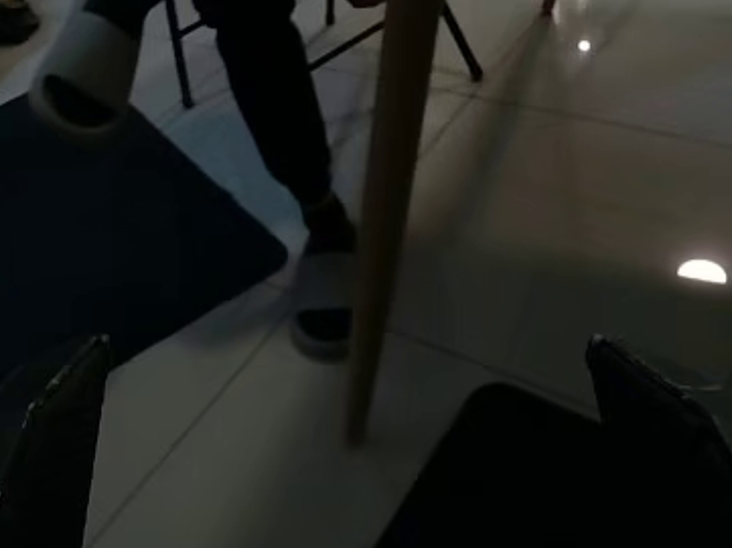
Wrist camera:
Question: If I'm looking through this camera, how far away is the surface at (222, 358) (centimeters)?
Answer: Close to 115.8 centimeters.

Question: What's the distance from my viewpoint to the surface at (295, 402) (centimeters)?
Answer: It's roughly 108.3 centimeters from the lens.

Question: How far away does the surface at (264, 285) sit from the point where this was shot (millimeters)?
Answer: 1247 millimeters or so.

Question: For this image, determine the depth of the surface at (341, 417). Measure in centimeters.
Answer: Its depth is about 105.0 centimeters.

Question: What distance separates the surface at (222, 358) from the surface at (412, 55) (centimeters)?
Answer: Best guess: 60.4 centimeters.

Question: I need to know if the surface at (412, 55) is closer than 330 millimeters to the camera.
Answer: nope

